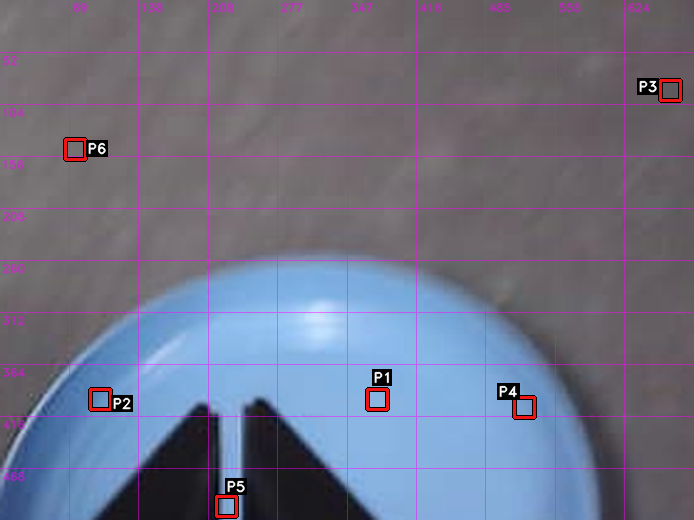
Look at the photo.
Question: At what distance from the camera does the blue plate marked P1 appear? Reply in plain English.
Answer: Roughly 40.9 cm from the viewpoint.

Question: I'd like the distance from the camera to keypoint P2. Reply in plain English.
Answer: 42.0 cm, roughly.

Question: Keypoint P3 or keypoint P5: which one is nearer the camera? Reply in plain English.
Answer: It looks like keypoint P5 is nearer.

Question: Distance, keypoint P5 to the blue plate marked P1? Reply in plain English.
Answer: Roughly 6.5 cm in a straight line.

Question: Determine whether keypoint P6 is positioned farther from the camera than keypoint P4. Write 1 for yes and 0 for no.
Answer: 1

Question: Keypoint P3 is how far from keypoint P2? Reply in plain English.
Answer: About 27.3 cm apart.

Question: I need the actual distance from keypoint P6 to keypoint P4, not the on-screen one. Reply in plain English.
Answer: My estimate is 26.5 cm.

